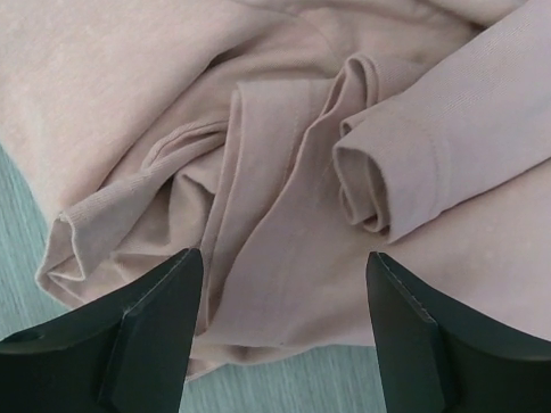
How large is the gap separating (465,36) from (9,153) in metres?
0.176

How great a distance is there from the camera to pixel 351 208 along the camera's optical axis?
16.1cm

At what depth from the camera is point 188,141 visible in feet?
0.509

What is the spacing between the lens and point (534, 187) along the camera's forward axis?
0.176 meters

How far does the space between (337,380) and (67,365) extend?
0.575 feet

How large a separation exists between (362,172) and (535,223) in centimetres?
8.5

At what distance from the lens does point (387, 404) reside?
0.387ft

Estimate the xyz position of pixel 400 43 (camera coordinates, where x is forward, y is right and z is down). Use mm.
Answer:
(164, 46, -61)

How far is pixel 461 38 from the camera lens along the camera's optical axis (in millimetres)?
165

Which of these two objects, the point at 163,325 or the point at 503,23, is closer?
the point at 163,325

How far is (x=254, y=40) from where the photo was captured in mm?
154

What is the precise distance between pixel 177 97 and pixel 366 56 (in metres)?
0.066

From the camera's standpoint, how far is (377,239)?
176 millimetres

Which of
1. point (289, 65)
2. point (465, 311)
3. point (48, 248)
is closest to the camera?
point (465, 311)

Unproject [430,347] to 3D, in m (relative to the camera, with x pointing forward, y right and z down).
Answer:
(0.081, 0.029, 0.026)

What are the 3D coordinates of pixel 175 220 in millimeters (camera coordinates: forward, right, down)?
(153, -34, 5)

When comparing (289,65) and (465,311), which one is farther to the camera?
(289,65)

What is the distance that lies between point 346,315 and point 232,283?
5.2 cm

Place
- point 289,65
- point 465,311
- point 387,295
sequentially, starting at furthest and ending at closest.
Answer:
point 289,65, point 387,295, point 465,311

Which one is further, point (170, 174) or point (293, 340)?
point (293, 340)

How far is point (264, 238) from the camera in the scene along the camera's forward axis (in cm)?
15.5

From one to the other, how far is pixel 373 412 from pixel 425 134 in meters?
0.149

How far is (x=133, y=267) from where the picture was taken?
16.7 centimetres
